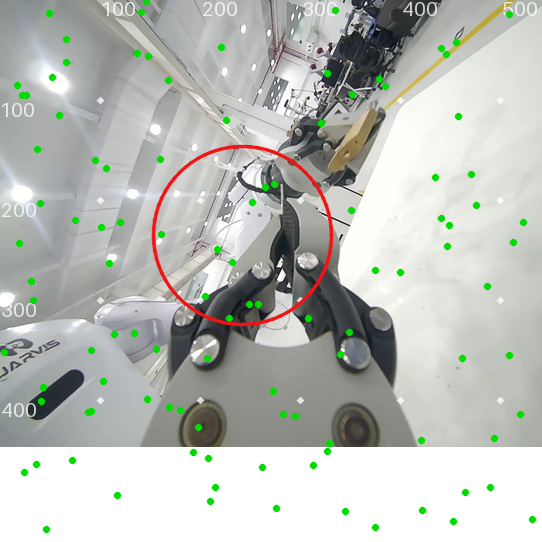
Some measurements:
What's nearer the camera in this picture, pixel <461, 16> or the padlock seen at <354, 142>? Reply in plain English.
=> the padlock seen at <354, 142>
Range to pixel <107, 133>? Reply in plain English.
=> About 2.83 m from the camera.
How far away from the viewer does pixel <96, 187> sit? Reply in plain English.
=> Around 3.02 m.
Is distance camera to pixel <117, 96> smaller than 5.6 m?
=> yes
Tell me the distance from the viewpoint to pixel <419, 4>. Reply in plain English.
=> Somewhere near 2.38 m.
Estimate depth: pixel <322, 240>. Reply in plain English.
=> The depth is 0.10 m.
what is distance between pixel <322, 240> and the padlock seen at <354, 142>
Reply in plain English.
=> Roughly 0.09 m.
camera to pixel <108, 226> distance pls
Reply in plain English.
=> 3.51 m.
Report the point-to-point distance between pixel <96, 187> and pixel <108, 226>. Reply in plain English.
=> The distance is about 0.83 m.
